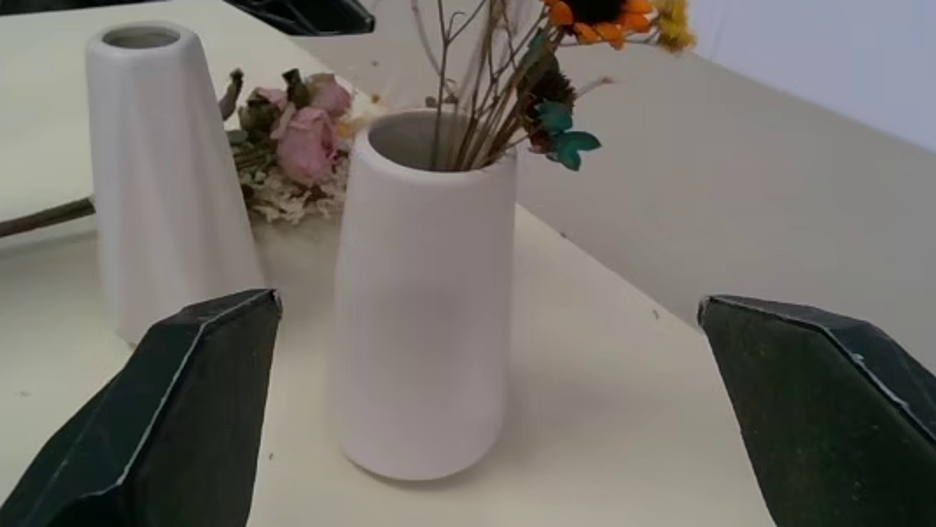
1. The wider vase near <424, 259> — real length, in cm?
14.1 cm.
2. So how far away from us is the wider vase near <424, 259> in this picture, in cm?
22.8 cm.
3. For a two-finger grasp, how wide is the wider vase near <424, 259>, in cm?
6.4 cm.
